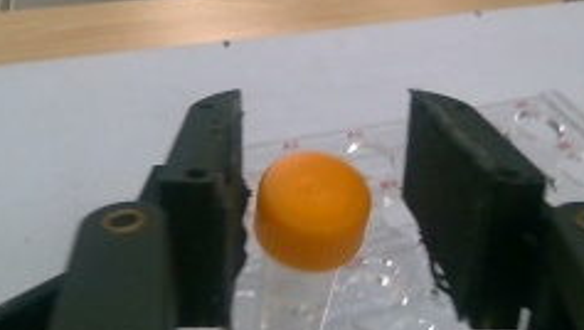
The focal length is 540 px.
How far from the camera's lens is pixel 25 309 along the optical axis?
6.5 centimetres

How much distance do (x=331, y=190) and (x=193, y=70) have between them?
238mm

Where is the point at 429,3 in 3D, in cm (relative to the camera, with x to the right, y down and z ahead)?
(11.8, -13.9, 45.6)

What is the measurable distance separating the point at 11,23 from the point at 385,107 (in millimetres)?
269

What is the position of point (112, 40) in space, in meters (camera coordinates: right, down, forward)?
(-0.126, -0.087, 0.364)

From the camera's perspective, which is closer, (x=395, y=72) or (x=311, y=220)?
(x=311, y=220)

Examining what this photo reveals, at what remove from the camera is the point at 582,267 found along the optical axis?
64mm

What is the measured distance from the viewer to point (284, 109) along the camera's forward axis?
302 mm

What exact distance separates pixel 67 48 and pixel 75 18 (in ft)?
0.129

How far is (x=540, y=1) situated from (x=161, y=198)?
49.4 cm

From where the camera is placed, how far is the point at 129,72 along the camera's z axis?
30.9cm

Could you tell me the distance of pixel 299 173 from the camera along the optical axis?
10.0 centimetres

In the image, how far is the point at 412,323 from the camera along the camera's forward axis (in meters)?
0.178

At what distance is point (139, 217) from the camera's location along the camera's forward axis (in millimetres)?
72

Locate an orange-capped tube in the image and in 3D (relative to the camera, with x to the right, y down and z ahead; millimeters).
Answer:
(311, 208), at (3, 7, 95)

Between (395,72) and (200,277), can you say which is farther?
(395,72)

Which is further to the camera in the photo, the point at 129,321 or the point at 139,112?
the point at 139,112

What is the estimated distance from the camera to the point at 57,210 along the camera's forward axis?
0.235 meters
